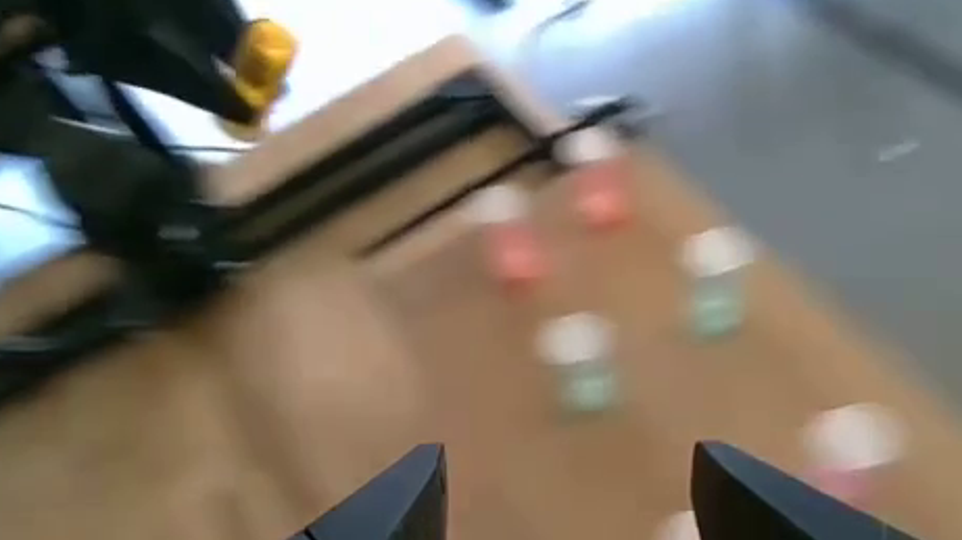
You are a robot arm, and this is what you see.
If this image were a map with north pointing up, which of the pink bottle seen at x=589, y=151 or the white cap seen at x=718, y=249 would lie further north?
(A) the white cap
(B) the pink bottle
B
If this photo were rotated 90 degrees clockwise, would the white cap seen at x=718, y=249 end up nearer the bottom or top?
(A) bottom
(B) top
A
